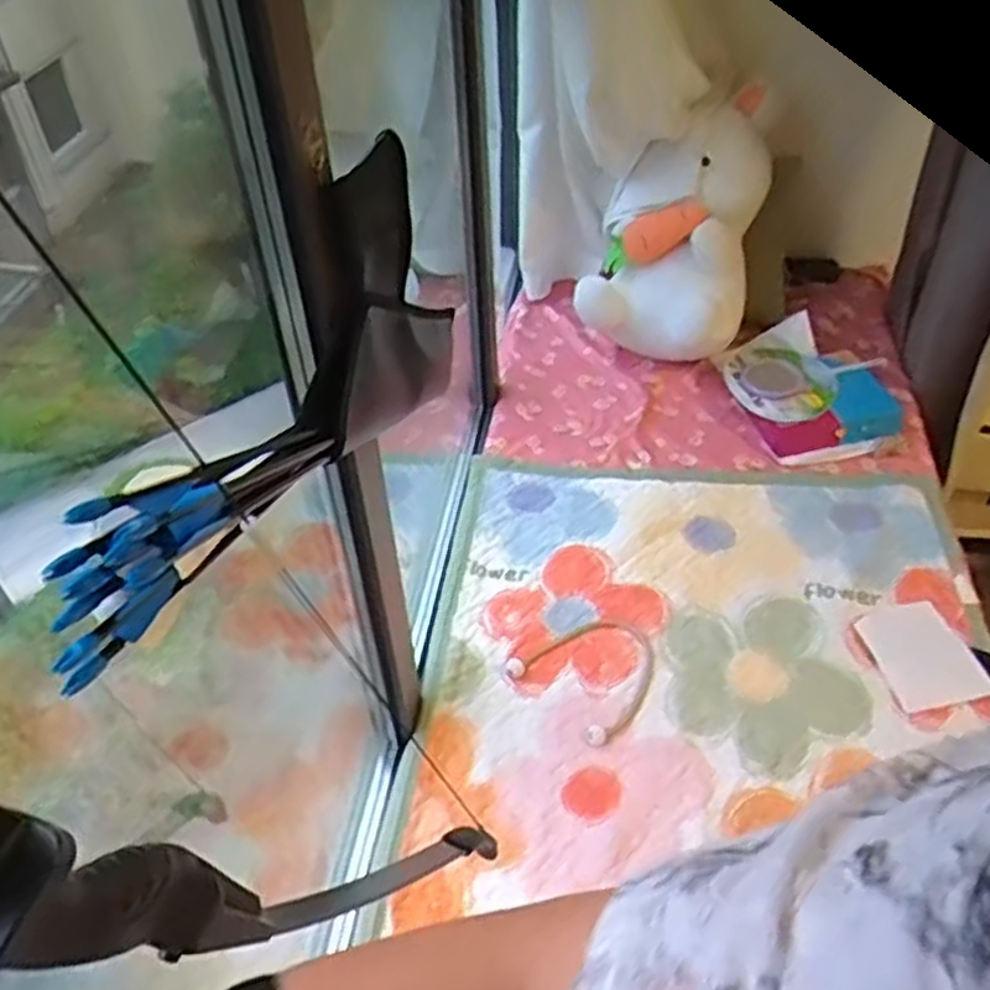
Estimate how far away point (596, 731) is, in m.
1.264
